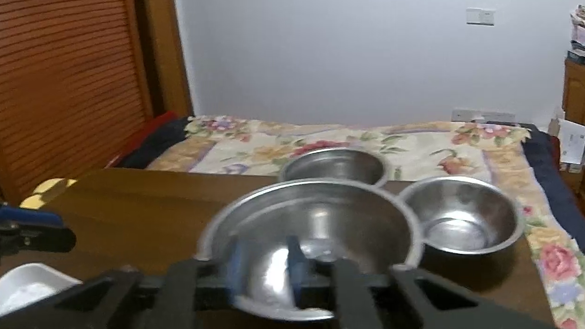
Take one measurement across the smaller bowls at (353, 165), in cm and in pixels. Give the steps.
True size: about 12.2 cm
Opposite edges: (288, 163), (389, 167)
Size in the image = sqrt((389 - 288)^2 + (167 - 163)^2) = 101 px
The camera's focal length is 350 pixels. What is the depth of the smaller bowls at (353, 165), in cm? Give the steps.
Depth = focal length * true size / size in the image = 350 * 12.2 / 101 = 42.3 cm
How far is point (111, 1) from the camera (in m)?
1.105
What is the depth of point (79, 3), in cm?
96.9
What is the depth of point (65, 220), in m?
0.444
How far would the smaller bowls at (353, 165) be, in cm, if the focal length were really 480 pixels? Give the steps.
Depth = focal length * true size / size in the image = 480 * 12.2 / 101 = 58.0 cm
